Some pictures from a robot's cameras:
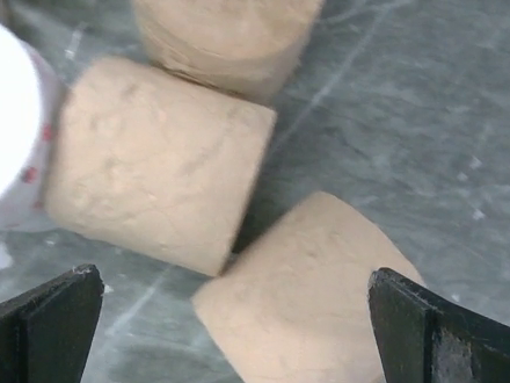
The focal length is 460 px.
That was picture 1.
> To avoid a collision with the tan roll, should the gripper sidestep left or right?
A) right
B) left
A
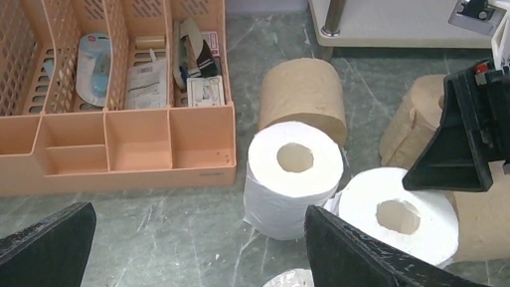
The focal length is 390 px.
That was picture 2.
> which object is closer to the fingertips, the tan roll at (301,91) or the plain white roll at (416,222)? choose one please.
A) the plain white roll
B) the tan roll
A
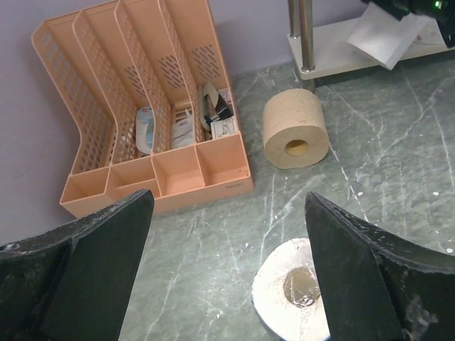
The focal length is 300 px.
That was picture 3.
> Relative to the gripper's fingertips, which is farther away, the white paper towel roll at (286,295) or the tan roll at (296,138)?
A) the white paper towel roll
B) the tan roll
B
